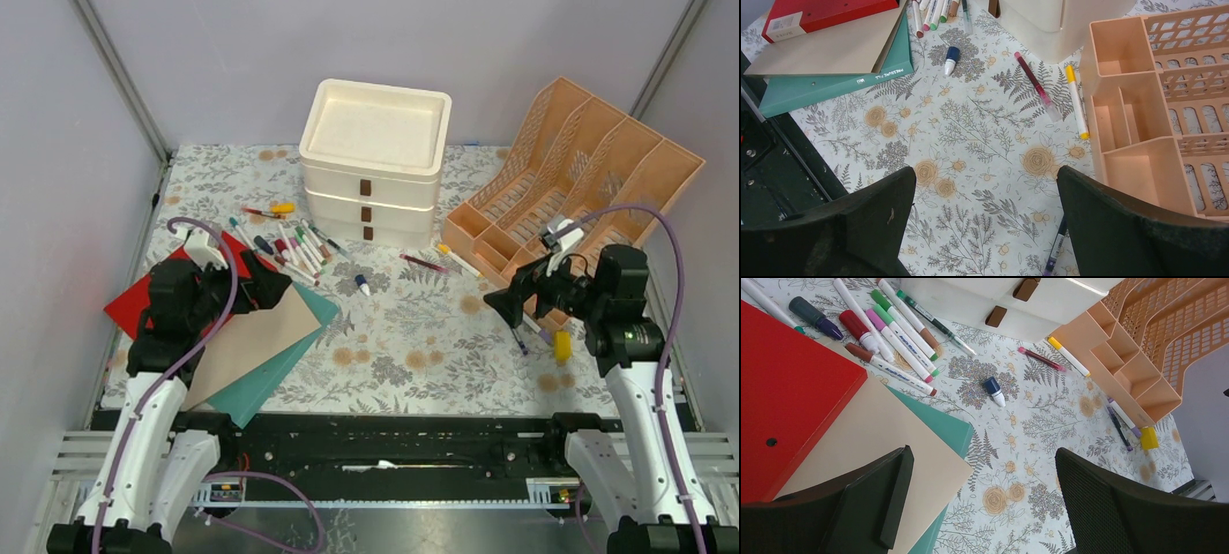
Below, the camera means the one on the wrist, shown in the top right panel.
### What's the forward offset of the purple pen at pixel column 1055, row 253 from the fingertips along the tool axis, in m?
0.008 m

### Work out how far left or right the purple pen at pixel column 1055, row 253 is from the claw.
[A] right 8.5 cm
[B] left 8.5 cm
A

